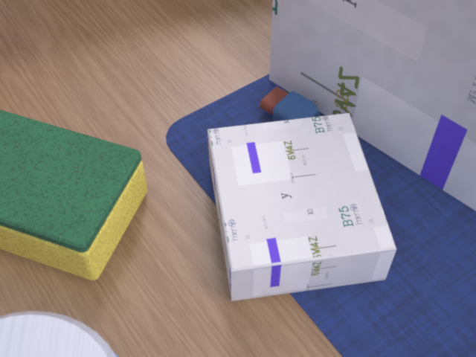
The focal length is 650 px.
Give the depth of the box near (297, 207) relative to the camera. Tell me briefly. 28.2 centimeters or so.
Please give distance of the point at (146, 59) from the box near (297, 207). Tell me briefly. ~15.1 centimeters
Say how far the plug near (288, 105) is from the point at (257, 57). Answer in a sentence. They're about 5.5 centimeters apart.
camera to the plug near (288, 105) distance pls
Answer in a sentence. I'd say 34.0 centimeters.
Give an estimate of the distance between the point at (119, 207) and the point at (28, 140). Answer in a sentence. I'd say 5.5 centimeters.
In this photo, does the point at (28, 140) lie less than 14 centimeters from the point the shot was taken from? no
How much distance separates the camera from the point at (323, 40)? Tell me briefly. Maybe 31.7 centimeters.
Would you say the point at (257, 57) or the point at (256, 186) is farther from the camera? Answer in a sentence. I'd go with the point at (257, 57).
